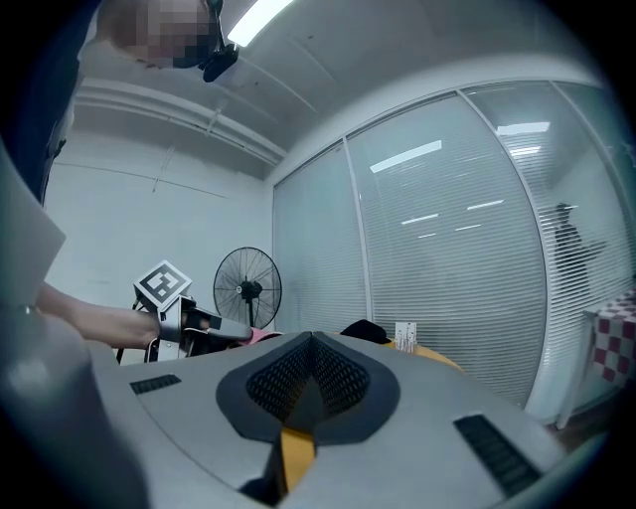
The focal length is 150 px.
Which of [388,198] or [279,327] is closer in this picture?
[388,198]

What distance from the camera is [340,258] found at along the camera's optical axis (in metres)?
1.091

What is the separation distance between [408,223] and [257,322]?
4.599 ft

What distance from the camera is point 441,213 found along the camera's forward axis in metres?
0.677

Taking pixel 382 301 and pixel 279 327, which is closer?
pixel 382 301

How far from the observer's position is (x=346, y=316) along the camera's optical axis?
1.011 m

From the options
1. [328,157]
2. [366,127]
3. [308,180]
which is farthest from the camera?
[308,180]

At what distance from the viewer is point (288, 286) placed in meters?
1.427

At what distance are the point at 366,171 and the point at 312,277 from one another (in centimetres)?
94.0

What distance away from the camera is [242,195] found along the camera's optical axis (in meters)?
1.663

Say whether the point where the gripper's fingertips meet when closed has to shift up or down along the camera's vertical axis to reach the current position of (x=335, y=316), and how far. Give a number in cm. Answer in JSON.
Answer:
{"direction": "down", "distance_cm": 37.9}

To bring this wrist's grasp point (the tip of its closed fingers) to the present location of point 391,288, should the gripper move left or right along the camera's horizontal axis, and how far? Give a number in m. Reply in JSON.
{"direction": "right", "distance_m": 0.452}

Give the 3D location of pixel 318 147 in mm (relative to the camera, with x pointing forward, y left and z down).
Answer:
(1334, -18, -1135)

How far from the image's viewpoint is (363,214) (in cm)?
99.7

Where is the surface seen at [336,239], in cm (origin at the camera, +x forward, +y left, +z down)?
(112.7, -14.9, -14.7)

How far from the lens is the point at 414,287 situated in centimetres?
75.0

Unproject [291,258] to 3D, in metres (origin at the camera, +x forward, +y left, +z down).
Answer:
(1.435, 0.243, 0.006)

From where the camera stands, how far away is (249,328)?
22.9cm

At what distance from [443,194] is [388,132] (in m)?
0.663

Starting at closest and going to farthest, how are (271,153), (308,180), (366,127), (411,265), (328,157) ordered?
1. (411,265)
2. (366,127)
3. (328,157)
4. (308,180)
5. (271,153)

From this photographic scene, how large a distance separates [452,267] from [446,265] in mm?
34

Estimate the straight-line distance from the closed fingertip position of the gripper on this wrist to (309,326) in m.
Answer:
1.228

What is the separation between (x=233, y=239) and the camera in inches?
58.80

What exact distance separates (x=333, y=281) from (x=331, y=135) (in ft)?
4.584

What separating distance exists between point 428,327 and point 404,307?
0.176m

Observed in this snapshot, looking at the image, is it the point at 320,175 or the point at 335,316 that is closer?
the point at 335,316

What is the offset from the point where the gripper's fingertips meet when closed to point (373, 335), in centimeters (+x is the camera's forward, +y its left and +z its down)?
(58.8, -29.6, 34.2)
